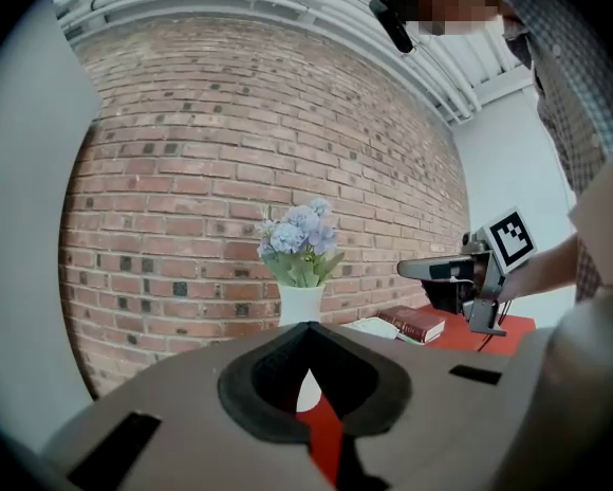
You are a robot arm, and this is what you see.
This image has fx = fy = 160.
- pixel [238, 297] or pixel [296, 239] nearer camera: pixel [296, 239]
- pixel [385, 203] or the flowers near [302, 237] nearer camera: the flowers near [302, 237]
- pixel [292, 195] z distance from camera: 50 cm
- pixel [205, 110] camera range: 38 cm
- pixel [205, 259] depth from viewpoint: 40 cm
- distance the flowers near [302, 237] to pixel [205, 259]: 34 cm
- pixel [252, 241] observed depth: 45 cm
